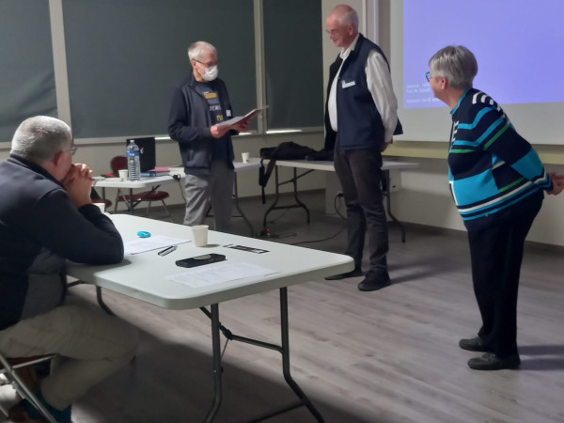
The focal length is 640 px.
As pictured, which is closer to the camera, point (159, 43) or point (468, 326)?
point (468, 326)

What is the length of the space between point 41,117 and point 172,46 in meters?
5.64

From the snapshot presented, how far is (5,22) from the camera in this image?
20.7 feet

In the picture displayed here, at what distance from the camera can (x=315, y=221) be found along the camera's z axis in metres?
6.64

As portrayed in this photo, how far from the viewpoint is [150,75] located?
728 centimetres

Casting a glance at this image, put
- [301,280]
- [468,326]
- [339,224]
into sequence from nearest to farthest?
1. [301,280]
2. [468,326]
3. [339,224]

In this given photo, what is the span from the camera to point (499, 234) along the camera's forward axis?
2.54m

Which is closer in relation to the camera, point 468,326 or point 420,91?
point 468,326

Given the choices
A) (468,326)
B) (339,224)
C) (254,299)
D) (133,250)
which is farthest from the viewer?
(339,224)

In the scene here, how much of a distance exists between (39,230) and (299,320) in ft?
6.03

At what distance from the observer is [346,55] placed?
391 centimetres

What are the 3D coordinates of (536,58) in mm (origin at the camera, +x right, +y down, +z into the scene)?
(1777, -1068, 4477)

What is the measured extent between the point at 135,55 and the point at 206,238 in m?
5.41

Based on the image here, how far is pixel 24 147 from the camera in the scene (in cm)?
197

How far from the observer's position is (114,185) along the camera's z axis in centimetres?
437

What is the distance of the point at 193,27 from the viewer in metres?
7.50

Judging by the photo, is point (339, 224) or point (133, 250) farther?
point (339, 224)

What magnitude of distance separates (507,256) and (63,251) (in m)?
1.69

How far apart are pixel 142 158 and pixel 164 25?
3.09 m

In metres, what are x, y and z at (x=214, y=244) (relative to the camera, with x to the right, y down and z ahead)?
(-0.24, 0.12, 2.28)

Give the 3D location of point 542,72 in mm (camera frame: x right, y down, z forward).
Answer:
(1815, -965, 4457)

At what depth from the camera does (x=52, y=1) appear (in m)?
6.56

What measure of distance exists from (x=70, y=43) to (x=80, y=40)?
0.35 ft
